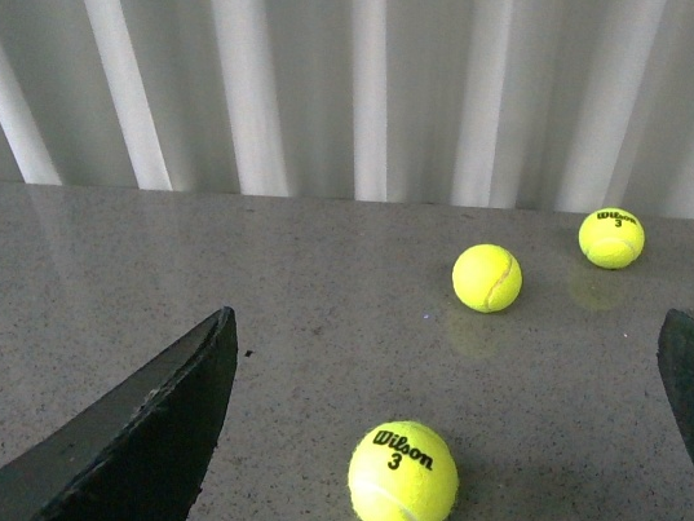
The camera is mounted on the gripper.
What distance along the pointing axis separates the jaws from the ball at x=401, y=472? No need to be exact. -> 4 in
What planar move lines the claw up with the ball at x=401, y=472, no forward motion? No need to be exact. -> left: 0 in; down: 8 in
